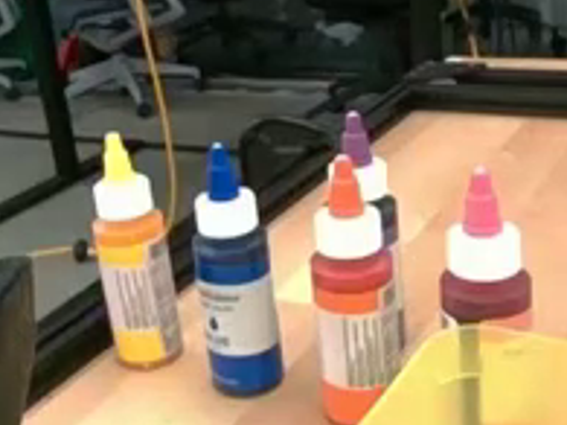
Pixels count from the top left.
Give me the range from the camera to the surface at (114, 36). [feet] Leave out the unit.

13.8

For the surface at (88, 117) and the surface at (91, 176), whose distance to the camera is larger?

surface at (88, 117)

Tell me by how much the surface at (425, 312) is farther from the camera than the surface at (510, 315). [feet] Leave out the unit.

0.5

